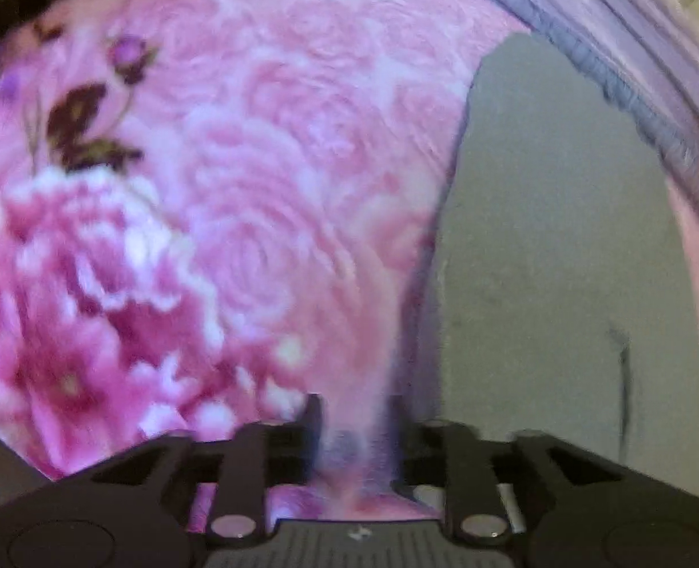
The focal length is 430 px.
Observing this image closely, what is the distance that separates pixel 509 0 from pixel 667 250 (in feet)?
1.493

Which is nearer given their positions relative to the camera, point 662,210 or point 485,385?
point 485,385

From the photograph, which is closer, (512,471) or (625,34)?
(512,471)

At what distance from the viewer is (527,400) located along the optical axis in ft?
0.825

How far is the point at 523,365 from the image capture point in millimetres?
261

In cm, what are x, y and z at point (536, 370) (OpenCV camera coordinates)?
(12.7, 5.8, 26.5)

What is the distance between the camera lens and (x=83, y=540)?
4.8 centimetres

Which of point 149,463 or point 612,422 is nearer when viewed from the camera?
point 149,463

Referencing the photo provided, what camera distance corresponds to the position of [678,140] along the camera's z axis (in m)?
0.578

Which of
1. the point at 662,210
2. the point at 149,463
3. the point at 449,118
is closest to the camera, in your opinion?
the point at 149,463

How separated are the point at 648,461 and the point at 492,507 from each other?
1.147ft

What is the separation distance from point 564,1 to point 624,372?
581 mm

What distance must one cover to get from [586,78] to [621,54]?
8.7 cm

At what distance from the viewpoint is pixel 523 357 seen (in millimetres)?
264

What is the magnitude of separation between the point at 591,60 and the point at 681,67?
180 millimetres

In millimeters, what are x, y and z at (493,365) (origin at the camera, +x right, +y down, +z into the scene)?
(90, 50, 251)

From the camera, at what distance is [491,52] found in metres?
0.434

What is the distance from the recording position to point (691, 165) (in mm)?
599

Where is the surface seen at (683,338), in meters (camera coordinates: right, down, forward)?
(0.403, 0.058, 0.393)

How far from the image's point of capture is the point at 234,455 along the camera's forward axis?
3.29 inches

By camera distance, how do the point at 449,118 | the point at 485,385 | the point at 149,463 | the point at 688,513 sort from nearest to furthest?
the point at 688,513 < the point at 149,463 < the point at 485,385 < the point at 449,118

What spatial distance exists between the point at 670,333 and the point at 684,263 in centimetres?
18.0

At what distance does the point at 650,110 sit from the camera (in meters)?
0.567
